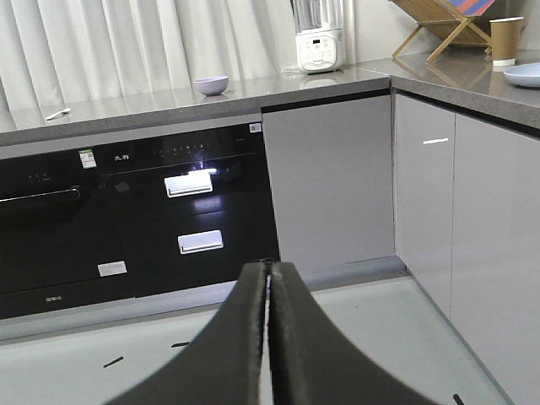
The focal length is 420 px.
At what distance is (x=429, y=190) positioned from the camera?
128.4 centimetres

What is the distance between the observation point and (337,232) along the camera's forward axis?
1.653m

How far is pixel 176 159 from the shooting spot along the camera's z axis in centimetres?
149.2

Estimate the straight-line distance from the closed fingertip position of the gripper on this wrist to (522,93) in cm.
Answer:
96.3

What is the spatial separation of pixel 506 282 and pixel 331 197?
2.391 feet

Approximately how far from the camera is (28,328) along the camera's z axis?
1685mm

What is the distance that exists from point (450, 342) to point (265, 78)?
4.293 ft

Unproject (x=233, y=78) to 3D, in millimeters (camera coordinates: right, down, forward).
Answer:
(-177, -541, 2026)

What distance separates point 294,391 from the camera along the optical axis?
6.3 cm

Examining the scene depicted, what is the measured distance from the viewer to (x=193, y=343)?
78 mm

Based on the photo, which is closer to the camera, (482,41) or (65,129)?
(65,129)

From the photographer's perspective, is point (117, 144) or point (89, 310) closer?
point (117, 144)

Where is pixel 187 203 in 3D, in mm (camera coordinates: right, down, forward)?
(-304, 49, 1555)

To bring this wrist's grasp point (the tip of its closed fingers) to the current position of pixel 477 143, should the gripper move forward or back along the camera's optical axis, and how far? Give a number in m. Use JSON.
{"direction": "forward", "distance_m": 0.864}

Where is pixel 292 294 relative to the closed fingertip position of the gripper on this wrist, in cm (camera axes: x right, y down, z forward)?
(0.5, -0.6, -2.3)

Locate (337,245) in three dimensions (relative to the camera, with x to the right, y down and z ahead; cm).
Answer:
(26.8, 21.7, 167.5)

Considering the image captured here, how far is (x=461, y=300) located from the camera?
119.2 cm

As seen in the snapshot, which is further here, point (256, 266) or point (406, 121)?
point (406, 121)

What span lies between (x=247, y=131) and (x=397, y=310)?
0.845m

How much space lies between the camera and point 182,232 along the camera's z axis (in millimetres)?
1596

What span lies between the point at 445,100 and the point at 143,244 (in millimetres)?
1145

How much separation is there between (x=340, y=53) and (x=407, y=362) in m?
1.194

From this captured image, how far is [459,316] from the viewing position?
4.019 ft

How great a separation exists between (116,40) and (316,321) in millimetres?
2070

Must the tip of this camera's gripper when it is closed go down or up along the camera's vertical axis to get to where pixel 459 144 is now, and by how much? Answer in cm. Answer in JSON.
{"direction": "up", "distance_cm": 14.5}

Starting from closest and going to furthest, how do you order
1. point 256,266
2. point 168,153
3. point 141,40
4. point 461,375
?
1. point 256,266
2. point 461,375
3. point 168,153
4. point 141,40

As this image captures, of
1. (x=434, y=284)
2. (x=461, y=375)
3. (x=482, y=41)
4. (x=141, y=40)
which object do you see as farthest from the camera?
(x=141, y=40)
